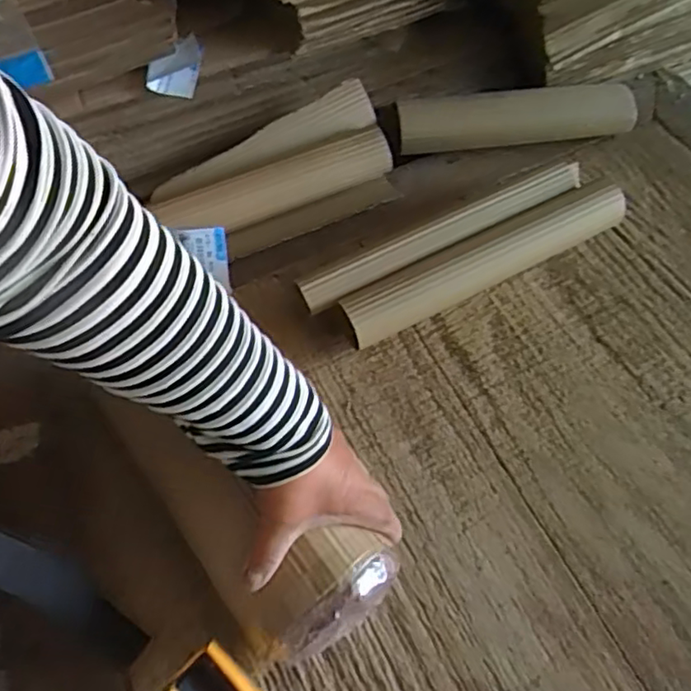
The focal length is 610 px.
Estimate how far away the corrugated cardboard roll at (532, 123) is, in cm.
78.9
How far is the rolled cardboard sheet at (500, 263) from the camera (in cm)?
67.3
